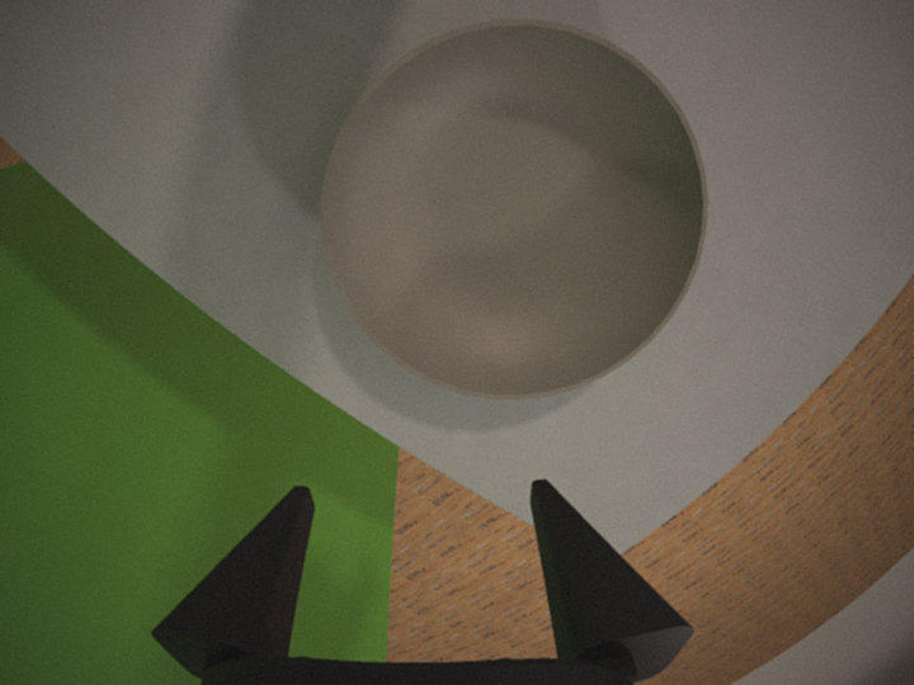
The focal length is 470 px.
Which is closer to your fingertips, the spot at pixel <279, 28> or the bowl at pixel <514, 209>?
the bowl
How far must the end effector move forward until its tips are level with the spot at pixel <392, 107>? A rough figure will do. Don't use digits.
one hundred fourteen millimetres
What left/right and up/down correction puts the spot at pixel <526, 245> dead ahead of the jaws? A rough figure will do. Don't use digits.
right fifty-two millimetres and up thirty-seven millimetres
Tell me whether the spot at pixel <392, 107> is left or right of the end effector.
left
